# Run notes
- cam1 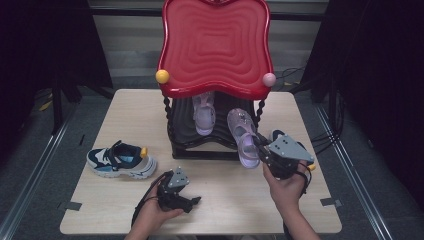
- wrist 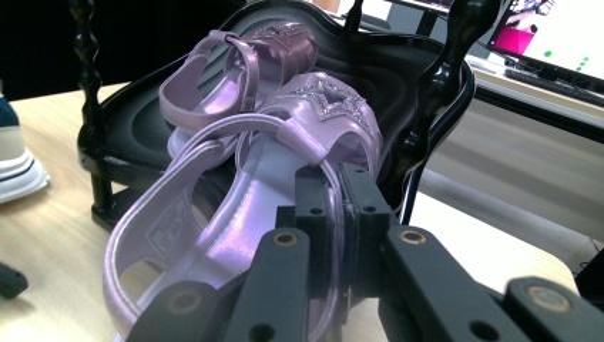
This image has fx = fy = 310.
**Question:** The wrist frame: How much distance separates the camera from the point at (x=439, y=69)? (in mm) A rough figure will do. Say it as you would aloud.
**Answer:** one hundred twenty-three millimetres

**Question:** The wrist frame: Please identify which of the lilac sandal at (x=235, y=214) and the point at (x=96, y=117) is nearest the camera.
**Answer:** the lilac sandal at (x=235, y=214)

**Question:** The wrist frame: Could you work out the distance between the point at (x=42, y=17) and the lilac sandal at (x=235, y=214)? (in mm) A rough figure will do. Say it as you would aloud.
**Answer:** one thousand four hundred sixty-one millimetres

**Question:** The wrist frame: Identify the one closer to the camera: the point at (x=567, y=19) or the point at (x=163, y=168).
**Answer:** the point at (x=163, y=168)

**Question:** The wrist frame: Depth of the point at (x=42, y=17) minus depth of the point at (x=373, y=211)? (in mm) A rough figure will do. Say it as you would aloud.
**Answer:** one thousand thirty-eight millimetres

